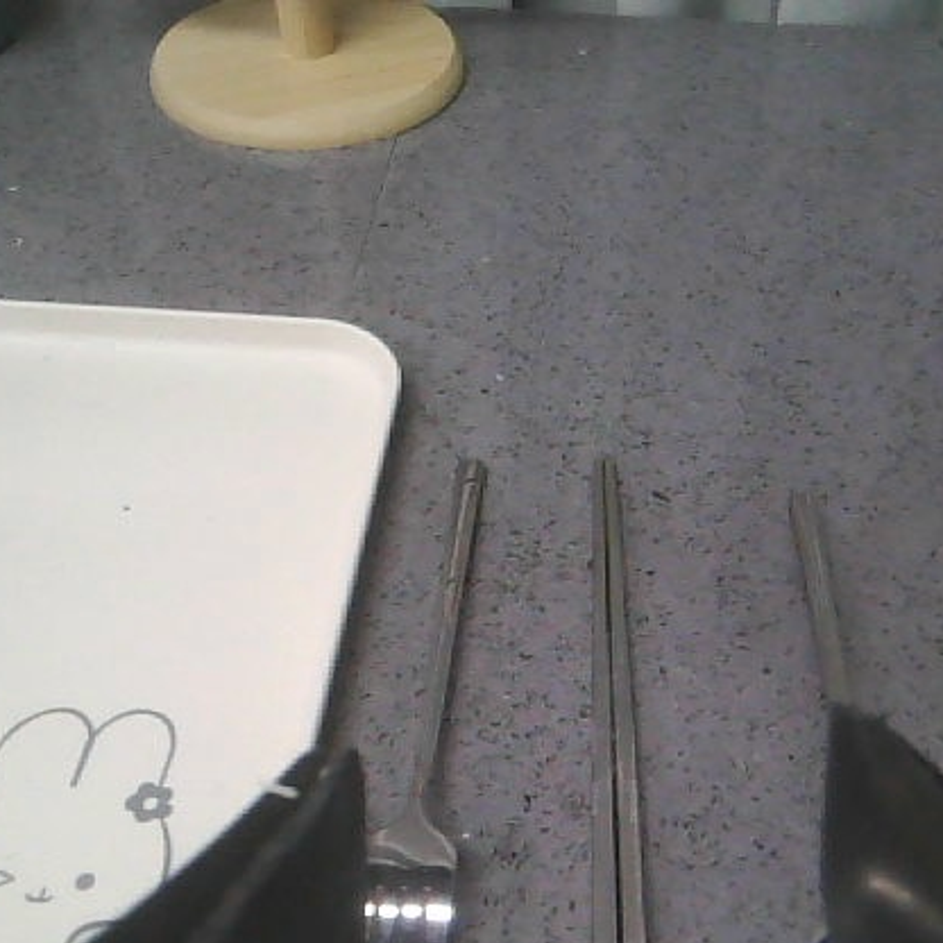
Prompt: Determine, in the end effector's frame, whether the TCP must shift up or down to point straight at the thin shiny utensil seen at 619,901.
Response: down

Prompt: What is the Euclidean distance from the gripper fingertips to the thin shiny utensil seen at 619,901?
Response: 6.8 in

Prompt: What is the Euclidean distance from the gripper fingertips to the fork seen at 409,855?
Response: 7.2 in

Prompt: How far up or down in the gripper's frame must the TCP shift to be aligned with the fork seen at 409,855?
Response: 4.3 in down

